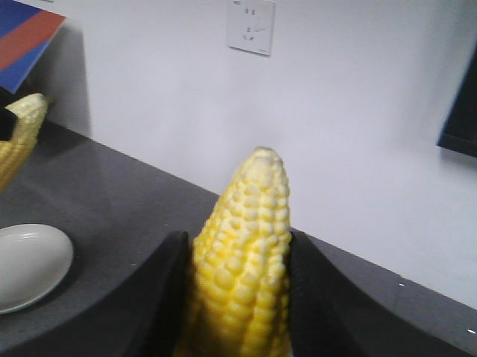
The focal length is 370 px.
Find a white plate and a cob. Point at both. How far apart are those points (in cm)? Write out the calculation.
White plate: pixel (35, 251), depth ≈ 69.4 cm
Cob: pixel (235, 316), depth ≈ 10.0 cm
Difference across the image ≈ 39.2 cm
Depth difference = 69.4 − 10.0 = 59.4 cm
Total distance = √(difference across the image² + depth difference²) = √(39.2² + 59.4²) = 71.2 cm
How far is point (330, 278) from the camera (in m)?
0.09
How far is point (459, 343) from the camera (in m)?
0.59
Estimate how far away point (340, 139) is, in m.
0.67
